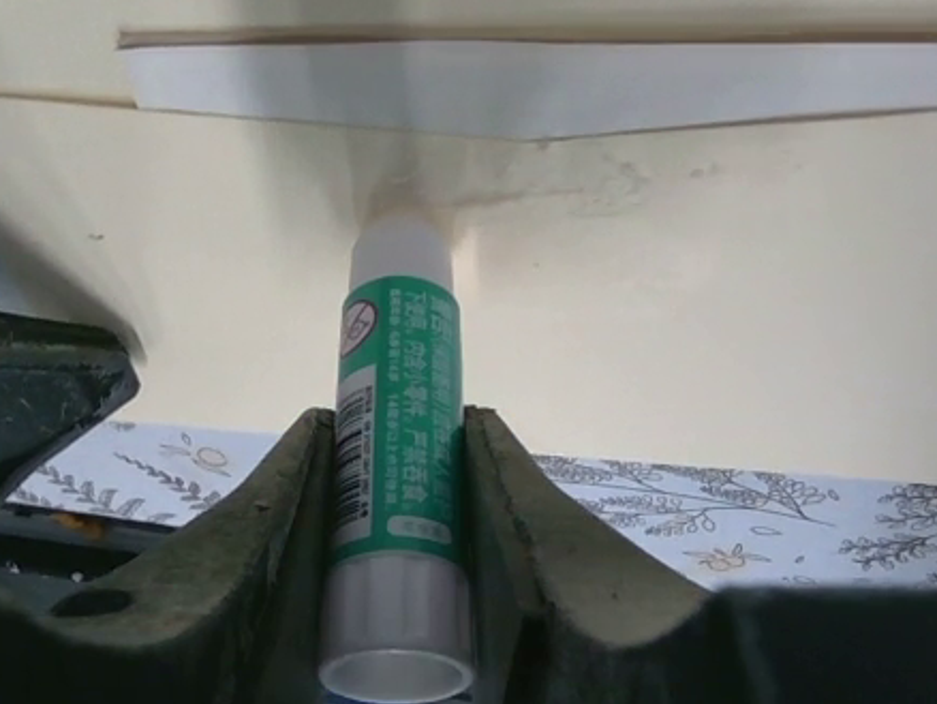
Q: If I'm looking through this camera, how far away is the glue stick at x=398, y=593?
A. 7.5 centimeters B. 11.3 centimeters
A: B
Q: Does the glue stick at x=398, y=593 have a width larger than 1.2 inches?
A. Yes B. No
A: B
